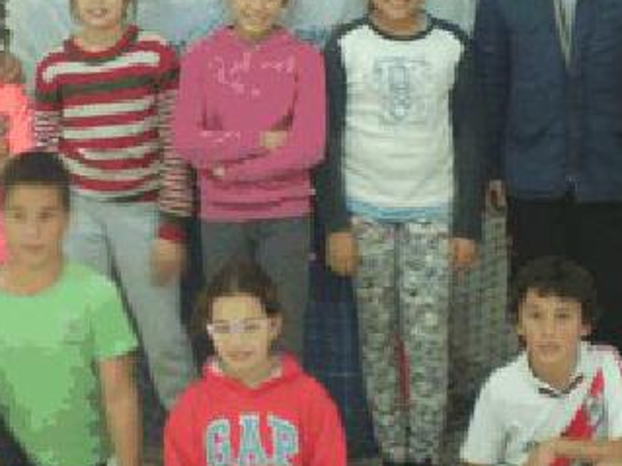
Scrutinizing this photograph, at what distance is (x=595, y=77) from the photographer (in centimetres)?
356

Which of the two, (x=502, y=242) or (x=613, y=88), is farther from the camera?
(x=502, y=242)

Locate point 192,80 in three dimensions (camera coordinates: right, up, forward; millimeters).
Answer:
(-311, 397, 3618)

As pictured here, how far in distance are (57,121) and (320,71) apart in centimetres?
73

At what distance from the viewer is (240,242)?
12.0ft

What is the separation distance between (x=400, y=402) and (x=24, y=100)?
129 centimetres

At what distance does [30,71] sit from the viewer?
4521 millimetres

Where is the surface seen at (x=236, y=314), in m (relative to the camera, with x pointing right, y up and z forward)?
(-0.16, -0.17, 2.98)

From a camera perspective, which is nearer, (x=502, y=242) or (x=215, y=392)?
(x=215, y=392)

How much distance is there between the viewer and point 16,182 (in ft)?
10.2

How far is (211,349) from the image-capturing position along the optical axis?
3.83 m

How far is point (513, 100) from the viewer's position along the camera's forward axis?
365cm

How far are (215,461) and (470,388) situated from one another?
1713mm

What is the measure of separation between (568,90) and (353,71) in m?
0.55

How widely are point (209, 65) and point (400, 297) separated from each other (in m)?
0.79

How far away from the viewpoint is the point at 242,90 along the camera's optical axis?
3.61 meters

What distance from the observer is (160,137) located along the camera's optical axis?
3748 millimetres

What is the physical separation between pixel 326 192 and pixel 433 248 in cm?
32

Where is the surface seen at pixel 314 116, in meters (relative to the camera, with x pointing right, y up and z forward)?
(0.01, 0.30, 3.58)

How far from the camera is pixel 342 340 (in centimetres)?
434

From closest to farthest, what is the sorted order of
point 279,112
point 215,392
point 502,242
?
point 215,392 < point 279,112 < point 502,242

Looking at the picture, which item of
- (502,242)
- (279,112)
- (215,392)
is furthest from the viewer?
(502,242)
